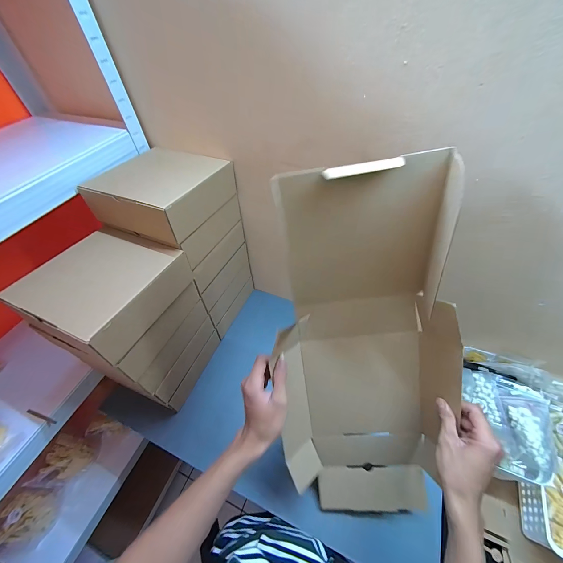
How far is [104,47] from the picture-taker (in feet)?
1.526

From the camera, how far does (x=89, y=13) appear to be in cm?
43.1

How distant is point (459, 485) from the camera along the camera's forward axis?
340 mm

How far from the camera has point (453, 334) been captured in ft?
1.207

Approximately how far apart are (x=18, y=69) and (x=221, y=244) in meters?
0.599

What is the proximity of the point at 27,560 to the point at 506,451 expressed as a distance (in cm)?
119.9

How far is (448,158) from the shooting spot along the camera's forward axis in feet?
0.926

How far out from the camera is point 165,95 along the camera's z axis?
562 mm

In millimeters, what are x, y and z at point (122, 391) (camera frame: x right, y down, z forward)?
(-472, 327, 763)

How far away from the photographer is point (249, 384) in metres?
0.394

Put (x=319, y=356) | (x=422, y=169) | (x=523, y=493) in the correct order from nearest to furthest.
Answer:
(x=422, y=169) → (x=319, y=356) → (x=523, y=493)

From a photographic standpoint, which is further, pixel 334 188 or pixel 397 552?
pixel 397 552

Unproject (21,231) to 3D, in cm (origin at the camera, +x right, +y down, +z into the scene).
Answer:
(-43.0, -8.2, 42.6)

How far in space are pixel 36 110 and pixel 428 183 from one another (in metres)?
0.917

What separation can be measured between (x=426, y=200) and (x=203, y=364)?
63.9cm

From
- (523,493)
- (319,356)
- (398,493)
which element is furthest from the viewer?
(523,493)

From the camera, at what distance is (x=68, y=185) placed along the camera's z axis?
1.608 feet

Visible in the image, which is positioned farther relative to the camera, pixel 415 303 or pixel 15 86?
pixel 15 86

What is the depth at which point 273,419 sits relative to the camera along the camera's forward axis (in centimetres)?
38.5

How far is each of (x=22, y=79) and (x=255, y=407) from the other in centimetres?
89.2

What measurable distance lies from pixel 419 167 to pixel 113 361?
1.629ft

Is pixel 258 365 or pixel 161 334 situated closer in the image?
pixel 258 365

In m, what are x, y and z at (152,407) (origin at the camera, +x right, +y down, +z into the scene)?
(-0.440, 0.430, 0.875)
